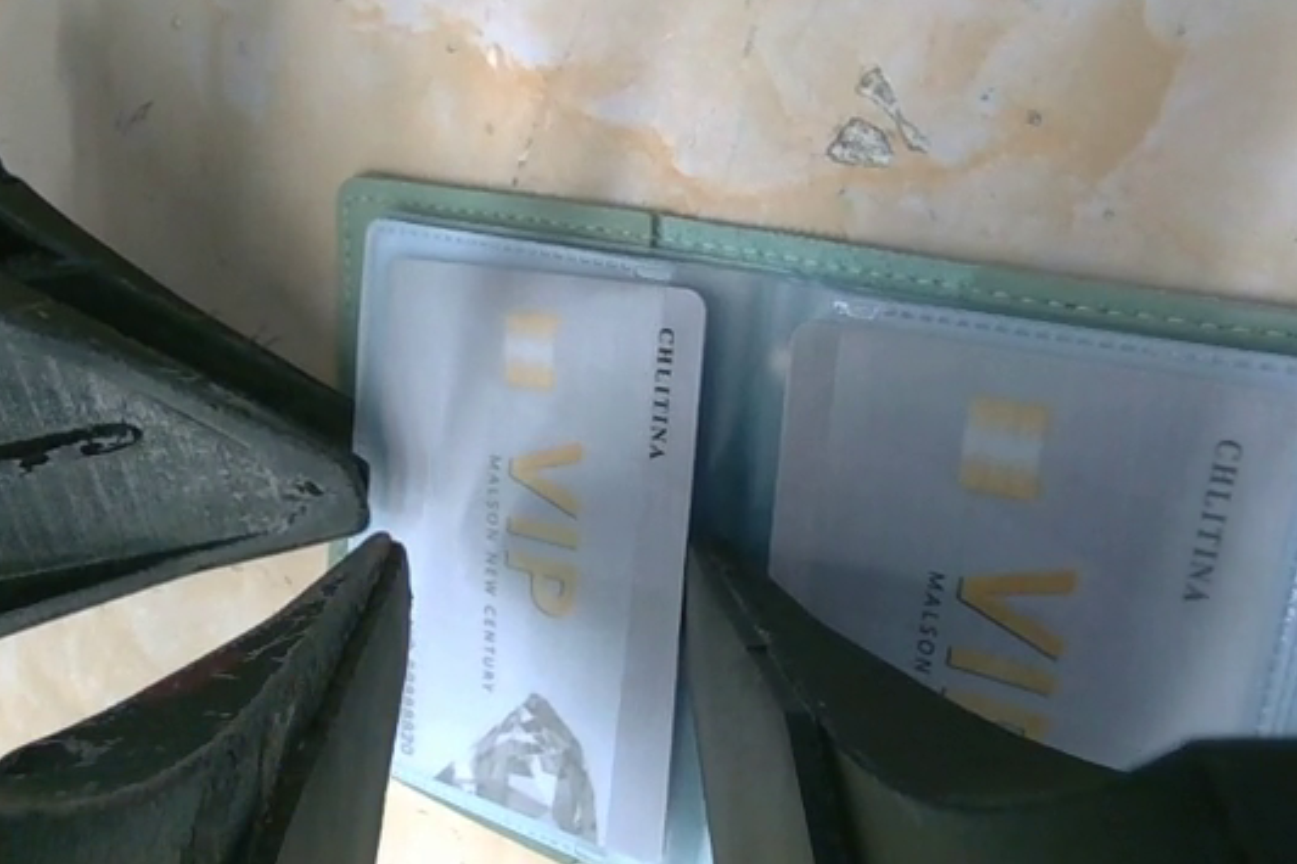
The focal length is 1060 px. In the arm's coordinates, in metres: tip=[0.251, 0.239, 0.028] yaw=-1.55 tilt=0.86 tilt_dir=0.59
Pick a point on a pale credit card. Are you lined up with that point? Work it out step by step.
Pale credit card: at (529, 366)
Going straight down, the gripper lands at: (587, 535)
Gap right in the image ≈ -0.009 m
Gap up in the image ≈ 0.025 m
Image right, in the arm's axes = (cos(yaw), sin(yaw)) = (cos(-1.55), sin(-1.55)) = (0.021, -1.000)
Image up, in the arm's axes = (-sin(yaw), cos(yaw)) = (1.000, 0.021)
Move = gap right * image right + gap up * image up = -0.009 * (0.021, -1.000) + 0.025 * (1.000, 0.021) = (0.025, 0.010) m
Goal = tip + move = (0.251, 0.239) + (0.025, 0.010) = (0.276, 0.249) m
Distance to move = sqrt(0.025^2 + 0.010^2) = 0.027 m
Lined up (within 0.02 m)? 0.027 >= 0.02, so no
